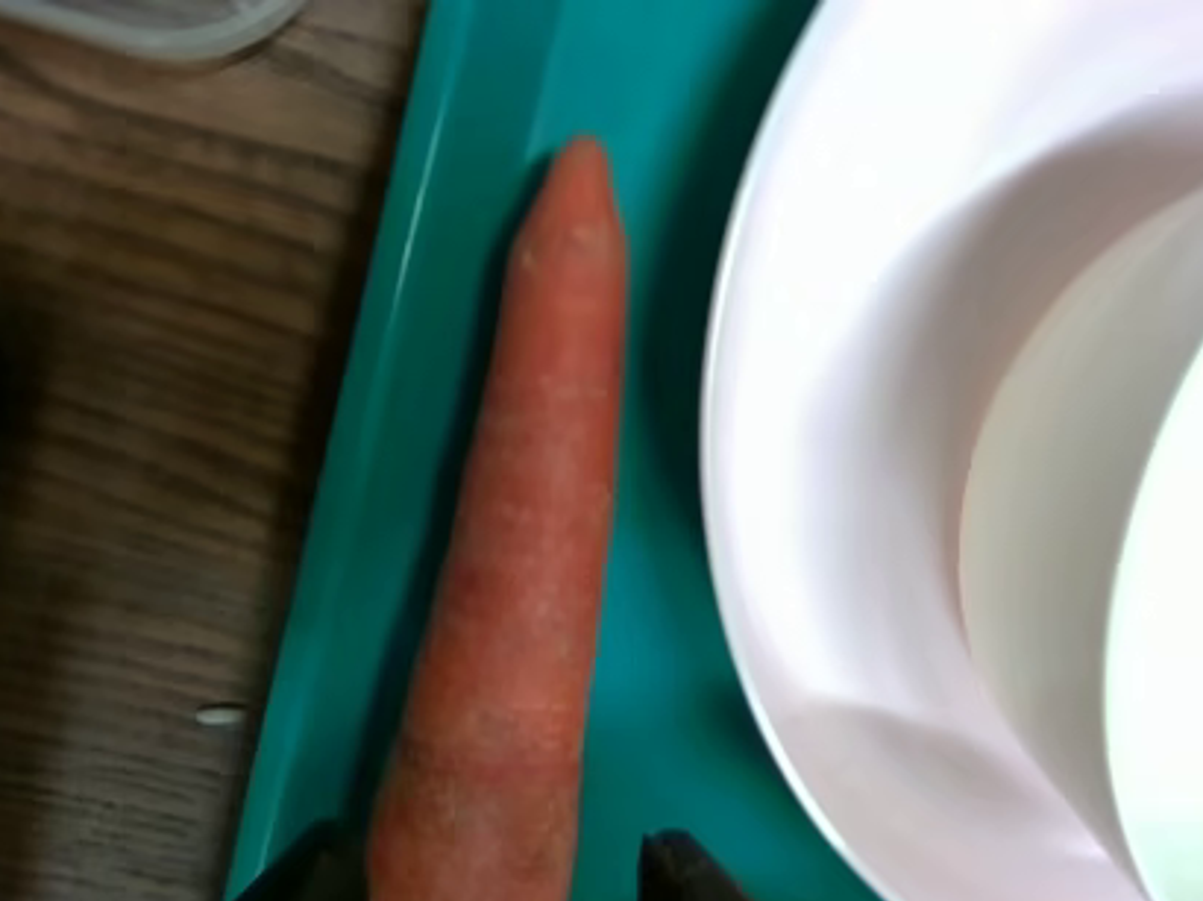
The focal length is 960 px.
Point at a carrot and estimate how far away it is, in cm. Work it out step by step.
Pixel: (479, 796)
Opposite edges: (435, 593), (595, 611)
Apparent span = √((595 - 435)² + (611 - 593)²) = 161 px
Actual span ≈ 2.1 cm
Depth = focal length · actual span / apparent span = 960 · 2.1 / 161 = 12.5 cm
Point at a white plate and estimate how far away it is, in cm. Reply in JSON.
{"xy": [987, 130], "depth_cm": 13.1}
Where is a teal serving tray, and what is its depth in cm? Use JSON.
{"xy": [635, 71], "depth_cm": 12.9}
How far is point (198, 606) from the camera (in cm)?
13.7
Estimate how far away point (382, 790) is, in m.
0.127
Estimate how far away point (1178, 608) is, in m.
0.150
